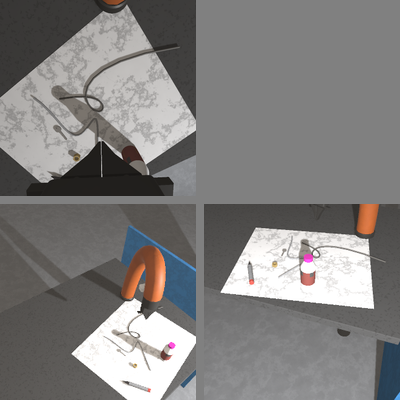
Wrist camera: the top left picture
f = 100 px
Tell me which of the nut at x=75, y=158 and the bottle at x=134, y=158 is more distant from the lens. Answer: the nut
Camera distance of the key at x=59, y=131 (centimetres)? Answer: 29.2 centimetres
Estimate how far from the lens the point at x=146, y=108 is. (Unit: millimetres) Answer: 281 millimetres
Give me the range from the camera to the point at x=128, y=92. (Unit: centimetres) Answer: 27.4 centimetres
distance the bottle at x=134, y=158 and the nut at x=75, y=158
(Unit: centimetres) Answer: 17.8 centimetres
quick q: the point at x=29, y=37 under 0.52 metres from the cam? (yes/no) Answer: yes
